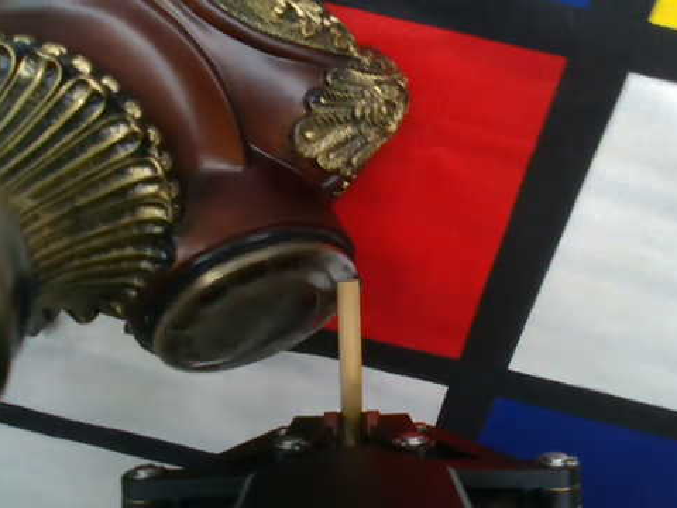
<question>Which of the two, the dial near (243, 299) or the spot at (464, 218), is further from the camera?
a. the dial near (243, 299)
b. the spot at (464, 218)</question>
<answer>b. the spot at (464, 218)</answer>
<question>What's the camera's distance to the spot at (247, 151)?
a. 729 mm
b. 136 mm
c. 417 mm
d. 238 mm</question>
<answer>d. 238 mm</answer>
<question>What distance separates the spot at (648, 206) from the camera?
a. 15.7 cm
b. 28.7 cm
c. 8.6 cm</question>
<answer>b. 28.7 cm</answer>
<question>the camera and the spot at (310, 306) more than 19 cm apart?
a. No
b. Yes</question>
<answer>b. Yes</answer>
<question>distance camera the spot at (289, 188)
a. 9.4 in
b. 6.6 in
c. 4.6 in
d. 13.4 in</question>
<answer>a. 9.4 in</answer>
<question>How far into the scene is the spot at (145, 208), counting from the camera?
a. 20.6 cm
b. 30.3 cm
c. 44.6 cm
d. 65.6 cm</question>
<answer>a. 20.6 cm</answer>
